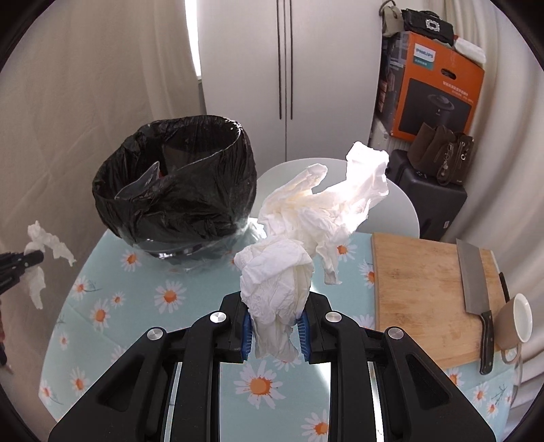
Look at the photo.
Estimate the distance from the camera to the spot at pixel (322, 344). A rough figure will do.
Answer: The depth is 7 centimetres.
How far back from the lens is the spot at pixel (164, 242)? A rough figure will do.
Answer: About 23 centimetres from the camera.
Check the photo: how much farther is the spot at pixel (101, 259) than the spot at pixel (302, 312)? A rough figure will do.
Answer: It's 25 centimetres farther away.
